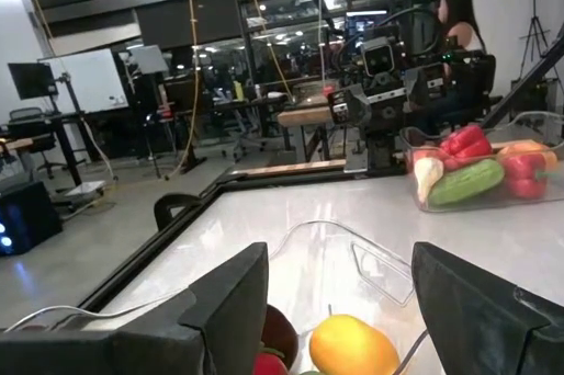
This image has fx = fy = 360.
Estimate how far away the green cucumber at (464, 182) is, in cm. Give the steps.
Real span ≈ 11.1 cm
Edges: (429, 196), (502, 168)
Apparent span = √((502 − 429)² + (196 − 168)²) = 78 px
Distance from the camera = focal length × real span ÷ apparent span = 360 × 11.1 ÷ 78 = 51.2 cm
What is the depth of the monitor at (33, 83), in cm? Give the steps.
Real span ≈ 28.4 cm
Edges: (31, 64), (35, 96)
Apparent span = √((35 − 31)² + (96 − 64)²) = 32 px
Distance from the camera = focal length × real span ÷ apparent span = 360 × 28.4 ÷ 32 = 319.5 cm
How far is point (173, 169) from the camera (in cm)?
428.8
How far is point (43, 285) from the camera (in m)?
2.21
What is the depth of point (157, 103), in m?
4.36
